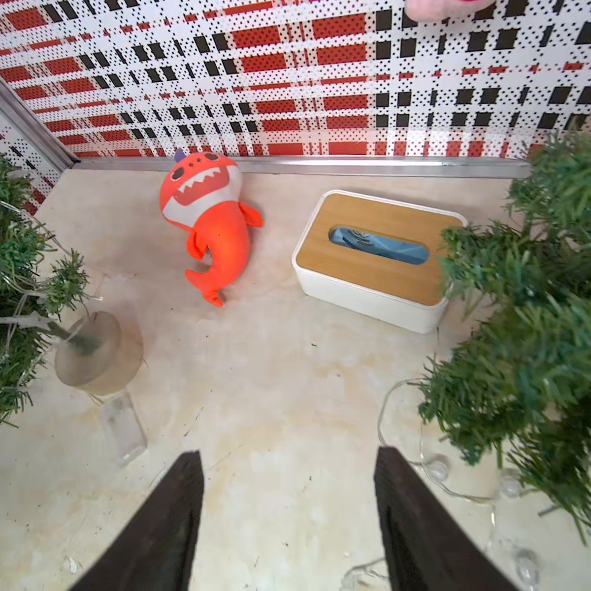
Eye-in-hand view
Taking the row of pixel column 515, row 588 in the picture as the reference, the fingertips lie above it.
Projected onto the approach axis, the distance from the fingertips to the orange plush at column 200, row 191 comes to 403 millimeters.
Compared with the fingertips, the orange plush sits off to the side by 120 millimeters to the left.
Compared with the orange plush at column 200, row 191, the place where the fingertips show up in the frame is lower.
